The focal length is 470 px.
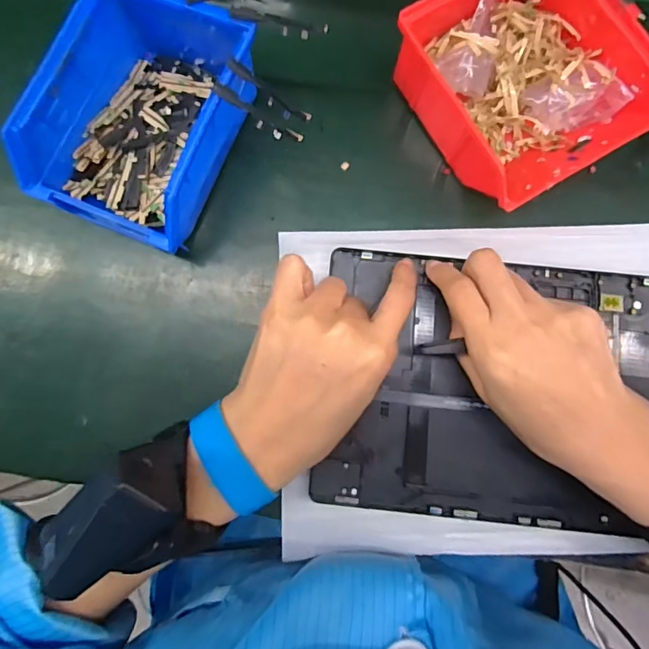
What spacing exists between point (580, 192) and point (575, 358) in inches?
5.27

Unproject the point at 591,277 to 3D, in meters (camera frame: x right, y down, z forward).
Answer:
(0.173, -0.034, 0.304)

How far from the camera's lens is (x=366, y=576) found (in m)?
0.263

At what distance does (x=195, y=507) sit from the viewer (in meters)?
0.247

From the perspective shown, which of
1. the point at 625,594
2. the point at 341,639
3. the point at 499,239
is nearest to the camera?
the point at 341,639

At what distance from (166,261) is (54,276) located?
0.077 metres

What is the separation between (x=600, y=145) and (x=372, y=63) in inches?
6.46

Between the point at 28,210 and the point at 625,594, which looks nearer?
the point at 28,210

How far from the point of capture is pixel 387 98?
1.039 ft

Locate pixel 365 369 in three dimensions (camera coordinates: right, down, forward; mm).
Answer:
(21, 19, 246)

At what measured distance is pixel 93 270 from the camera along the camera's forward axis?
0.313m

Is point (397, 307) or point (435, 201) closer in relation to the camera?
point (397, 307)

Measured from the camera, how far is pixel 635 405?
25.2 centimetres

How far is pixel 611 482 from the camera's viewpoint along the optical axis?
0.830ft

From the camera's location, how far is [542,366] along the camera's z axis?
0.245 metres

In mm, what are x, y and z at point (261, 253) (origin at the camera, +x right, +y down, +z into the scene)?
(-43, -51, 314)

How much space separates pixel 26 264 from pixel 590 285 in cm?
37.5

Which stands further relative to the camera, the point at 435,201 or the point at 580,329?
the point at 435,201

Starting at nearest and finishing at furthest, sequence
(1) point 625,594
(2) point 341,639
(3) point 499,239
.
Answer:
(2) point 341,639
(3) point 499,239
(1) point 625,594

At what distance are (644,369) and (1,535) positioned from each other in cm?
37.7

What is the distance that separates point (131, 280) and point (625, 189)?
0.343 meters

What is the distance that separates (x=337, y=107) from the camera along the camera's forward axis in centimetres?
31.5

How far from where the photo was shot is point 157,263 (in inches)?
12.28
